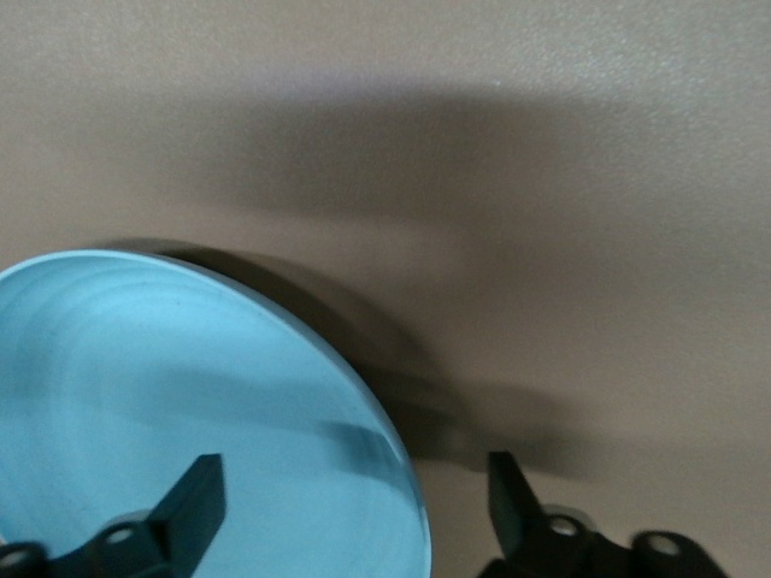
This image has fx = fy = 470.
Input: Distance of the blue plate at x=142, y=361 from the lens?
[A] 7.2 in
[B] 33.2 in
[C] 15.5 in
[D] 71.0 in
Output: A
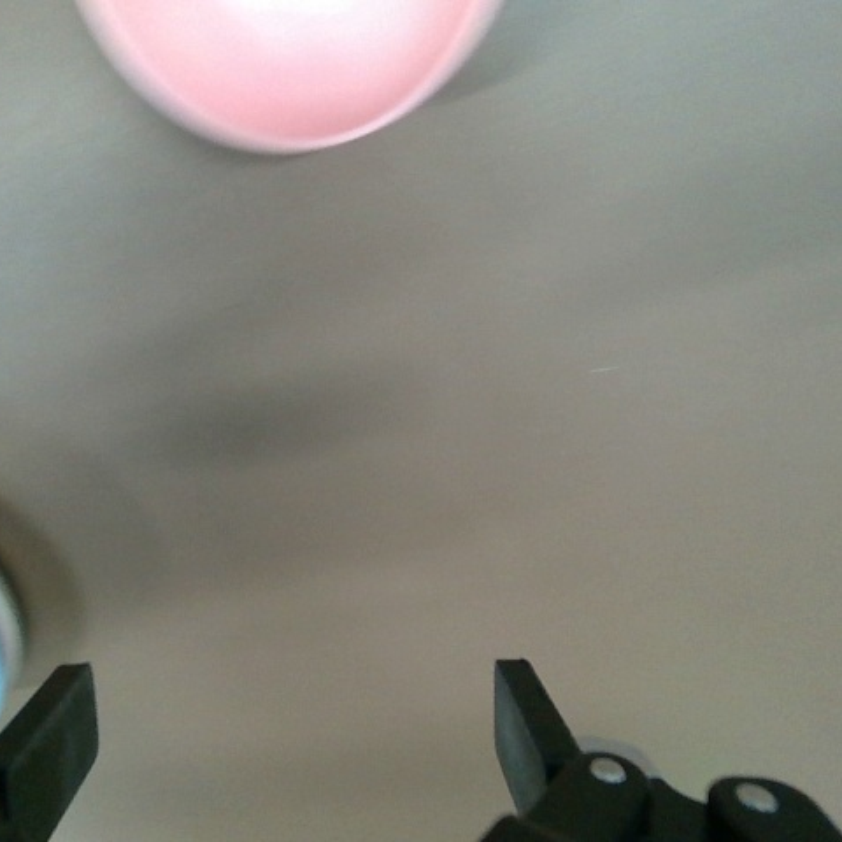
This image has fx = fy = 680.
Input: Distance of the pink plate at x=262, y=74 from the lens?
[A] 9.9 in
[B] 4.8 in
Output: A
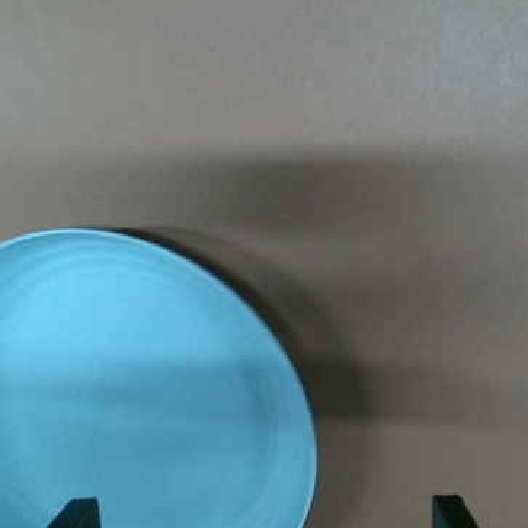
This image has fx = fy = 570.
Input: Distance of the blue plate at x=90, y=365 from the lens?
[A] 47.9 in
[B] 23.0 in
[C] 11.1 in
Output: C
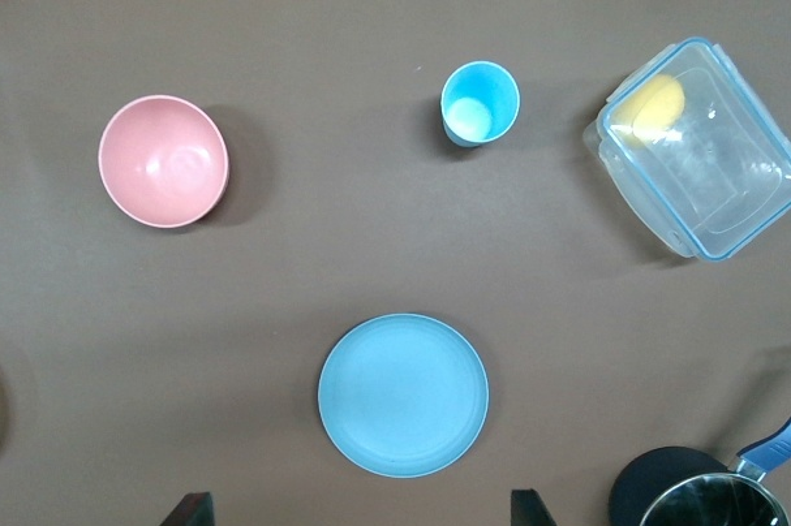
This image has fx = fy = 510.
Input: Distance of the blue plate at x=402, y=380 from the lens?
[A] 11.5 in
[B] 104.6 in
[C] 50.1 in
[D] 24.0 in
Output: D
